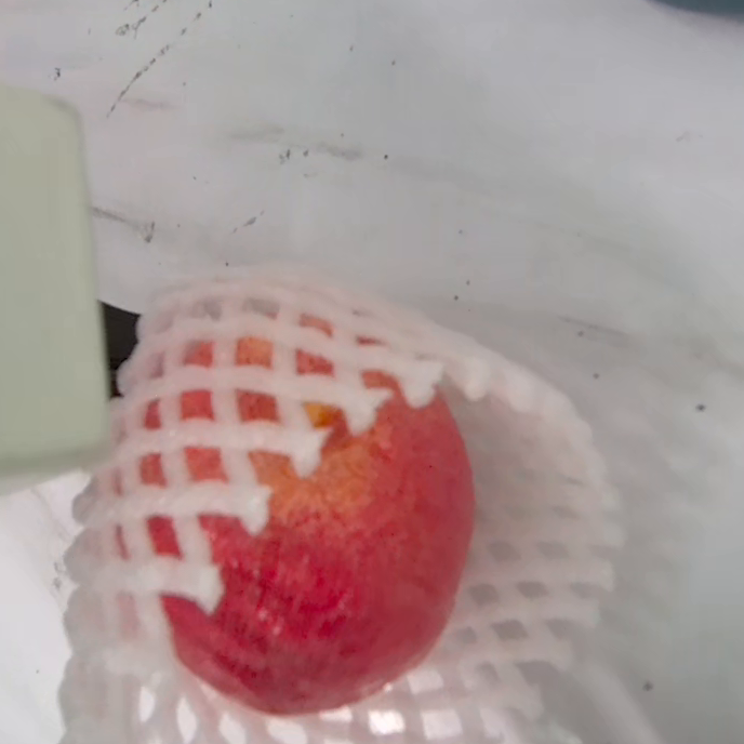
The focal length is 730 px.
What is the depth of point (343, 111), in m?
0.183
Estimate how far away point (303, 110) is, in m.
0.191
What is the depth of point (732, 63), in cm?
13.3
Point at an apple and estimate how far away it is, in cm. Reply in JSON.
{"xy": [337, 560], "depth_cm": 9.7}
